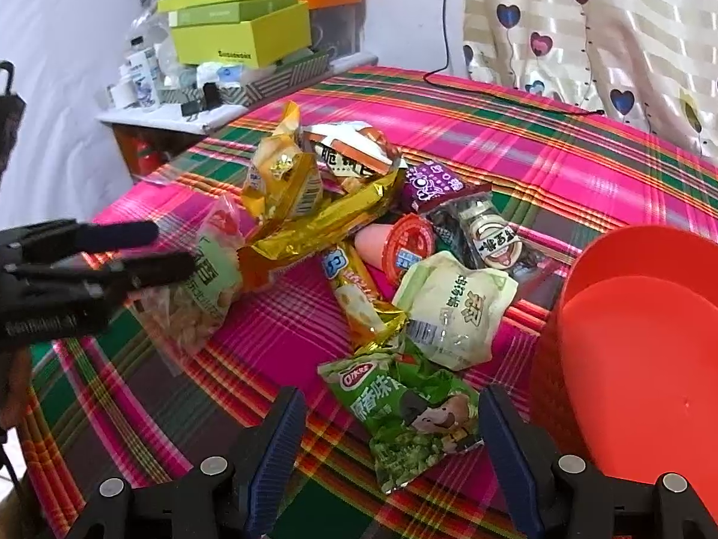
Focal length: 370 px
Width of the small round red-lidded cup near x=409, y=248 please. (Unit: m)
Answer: 0.043 m.
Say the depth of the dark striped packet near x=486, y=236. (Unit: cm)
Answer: 24.8 cm.
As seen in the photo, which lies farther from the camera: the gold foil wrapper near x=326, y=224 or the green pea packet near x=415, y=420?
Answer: The gold foil wrapper.
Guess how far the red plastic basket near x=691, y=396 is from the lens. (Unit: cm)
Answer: 16.5 cm.
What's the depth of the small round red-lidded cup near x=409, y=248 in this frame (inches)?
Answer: 8.9 in.
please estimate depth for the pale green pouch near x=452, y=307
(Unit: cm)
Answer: 20.4 cm.
